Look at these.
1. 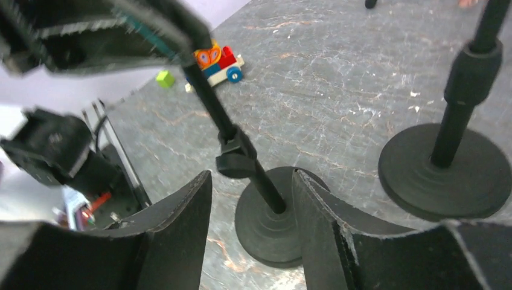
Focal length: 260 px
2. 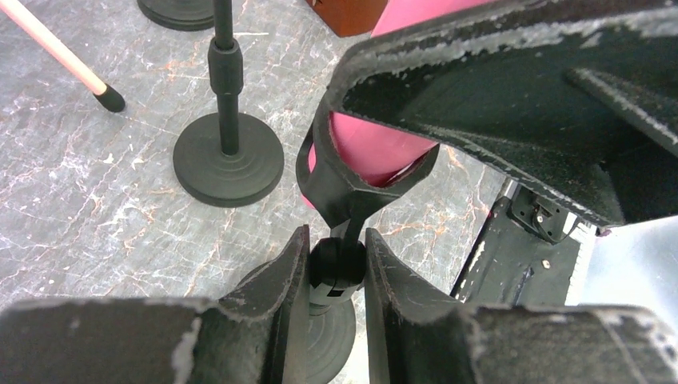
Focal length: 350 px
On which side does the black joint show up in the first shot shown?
right
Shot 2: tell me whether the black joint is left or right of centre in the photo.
left
